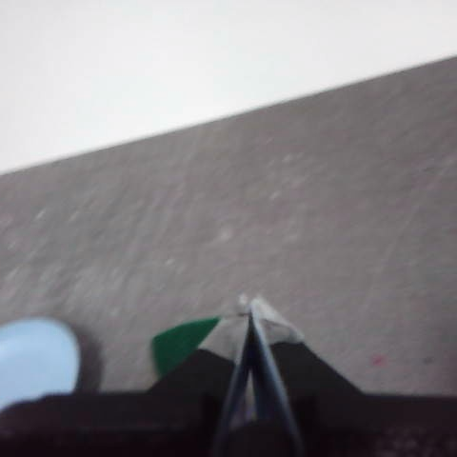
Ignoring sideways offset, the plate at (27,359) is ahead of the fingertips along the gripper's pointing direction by 26cm.
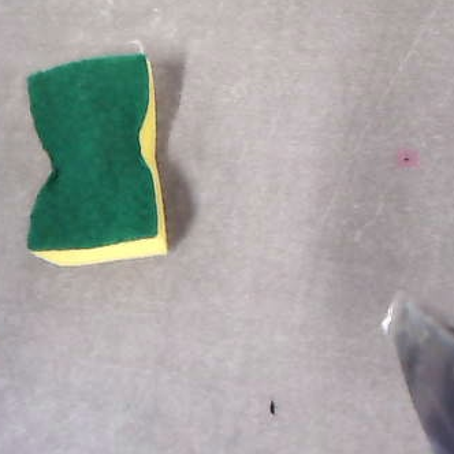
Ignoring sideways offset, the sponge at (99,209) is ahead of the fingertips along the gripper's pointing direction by 15cm.
